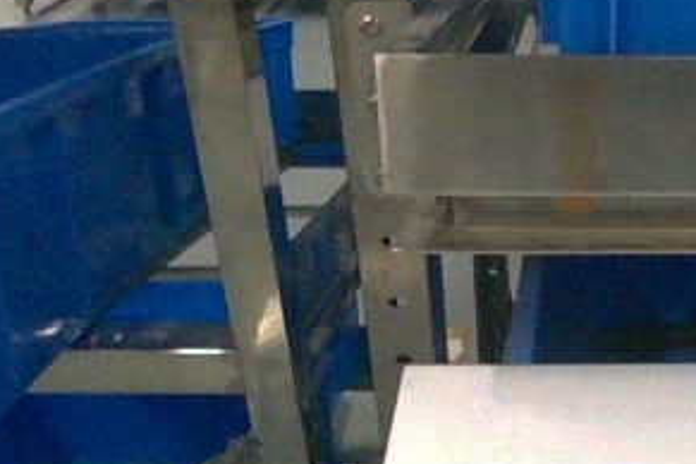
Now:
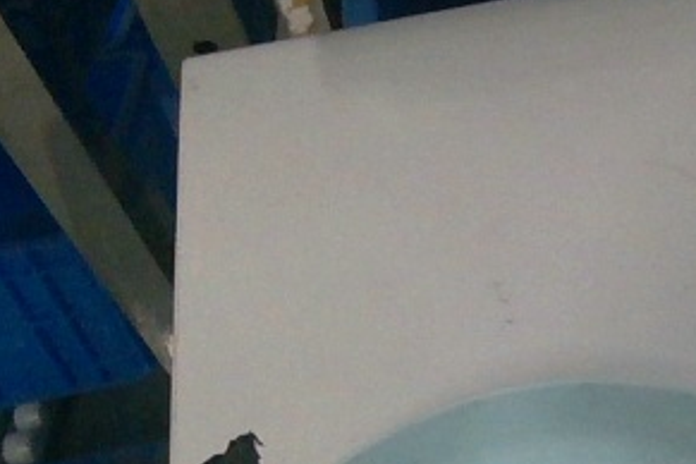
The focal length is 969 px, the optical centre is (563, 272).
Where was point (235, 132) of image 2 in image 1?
[429, 417]
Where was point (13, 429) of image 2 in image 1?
out of view
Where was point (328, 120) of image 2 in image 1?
[491, 421]
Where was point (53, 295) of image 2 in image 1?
out of view
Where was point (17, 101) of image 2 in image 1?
[269, 372]
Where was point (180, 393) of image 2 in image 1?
out of view
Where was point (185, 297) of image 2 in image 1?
out of view
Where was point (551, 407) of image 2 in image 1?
out of view
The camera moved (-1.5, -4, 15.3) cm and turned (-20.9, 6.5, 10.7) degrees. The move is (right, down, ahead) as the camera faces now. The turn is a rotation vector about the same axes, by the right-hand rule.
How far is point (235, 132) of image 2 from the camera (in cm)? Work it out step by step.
In image 1: (429, 417)
Lens distortion: small
Corrected for the turn = (429, 417) rotated by (20.9, -6.5, -10.7) degrees = (309, 94)
Disparity in x = 309 - 235 = 74 px
Pixels from centre = 309 - 563 = -254 px
Depth = (focal length · move right - pixels from centre · move ahead) / disparity = (969 · (-1.5) - (-254) · 15.3) / 74 = (-1453.5 - (-3886.2)) / 74 = 2432.7 / 74 = 32.9 cm
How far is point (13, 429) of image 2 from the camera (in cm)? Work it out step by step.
In image 1: out of view, so can't triangulate
Estimated depth ≈ 82.9 cm
